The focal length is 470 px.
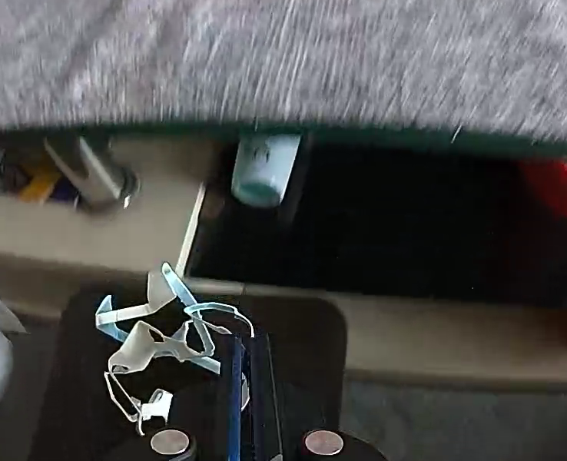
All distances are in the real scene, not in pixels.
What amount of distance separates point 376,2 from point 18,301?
19.76 inches

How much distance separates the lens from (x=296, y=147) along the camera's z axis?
332 mm

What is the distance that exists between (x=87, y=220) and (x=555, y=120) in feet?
1.041

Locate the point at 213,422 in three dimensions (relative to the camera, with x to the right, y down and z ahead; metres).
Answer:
(-0.013, 0.037, 0.085)

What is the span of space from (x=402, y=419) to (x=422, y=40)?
388 mm

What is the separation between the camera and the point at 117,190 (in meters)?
0.338

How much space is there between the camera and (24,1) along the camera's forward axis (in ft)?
0.781

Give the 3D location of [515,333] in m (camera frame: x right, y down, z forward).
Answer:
(0.214, 0.093, 0.391)

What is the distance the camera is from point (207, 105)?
6.02 inches

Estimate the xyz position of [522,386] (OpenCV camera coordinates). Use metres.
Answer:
(0.239, 0.152, 0.408)

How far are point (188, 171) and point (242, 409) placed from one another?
28.2 cm

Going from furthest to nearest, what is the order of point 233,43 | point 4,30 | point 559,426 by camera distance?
point 559,426, point 4,30, point 233,43

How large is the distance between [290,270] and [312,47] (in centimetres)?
17.3

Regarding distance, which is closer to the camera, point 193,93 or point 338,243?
point 193,93

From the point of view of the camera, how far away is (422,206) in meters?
0.320

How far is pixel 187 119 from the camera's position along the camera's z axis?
6.03 inches

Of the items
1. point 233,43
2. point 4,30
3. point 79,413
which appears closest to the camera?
point 233,43

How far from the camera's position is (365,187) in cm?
33.4

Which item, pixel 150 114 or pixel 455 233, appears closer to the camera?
pixel 150 114

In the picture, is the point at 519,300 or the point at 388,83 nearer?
the point at 388,83

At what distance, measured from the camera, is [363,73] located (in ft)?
0.493

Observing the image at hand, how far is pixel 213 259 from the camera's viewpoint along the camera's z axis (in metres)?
0.320

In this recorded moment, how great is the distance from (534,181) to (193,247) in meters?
0.249
